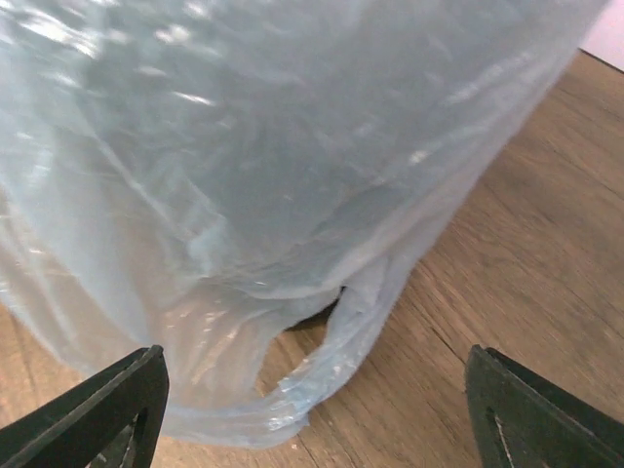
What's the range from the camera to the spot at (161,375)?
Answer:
9.2 centimetres
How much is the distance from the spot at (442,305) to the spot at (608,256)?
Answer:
15.4 centimetres
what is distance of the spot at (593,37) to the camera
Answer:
47.8 centimetres
